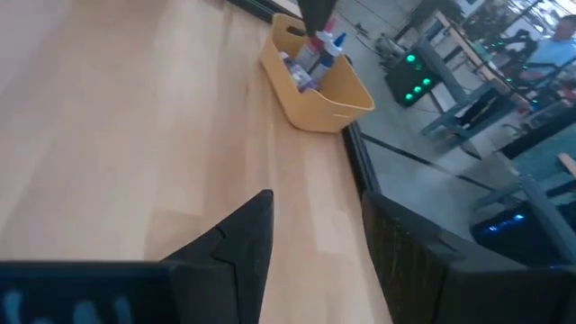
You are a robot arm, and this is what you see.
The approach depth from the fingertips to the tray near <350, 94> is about 41 cm.
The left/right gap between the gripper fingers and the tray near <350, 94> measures 10 cm right.
